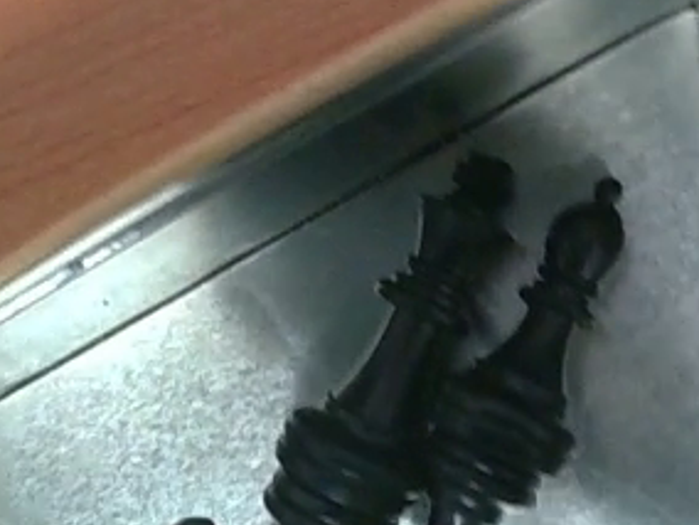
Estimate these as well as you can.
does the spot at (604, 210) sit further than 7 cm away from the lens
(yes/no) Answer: yes
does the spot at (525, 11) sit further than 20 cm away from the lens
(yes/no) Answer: no
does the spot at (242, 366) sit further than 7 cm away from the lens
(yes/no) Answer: yes
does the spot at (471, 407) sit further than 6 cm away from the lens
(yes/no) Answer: yes
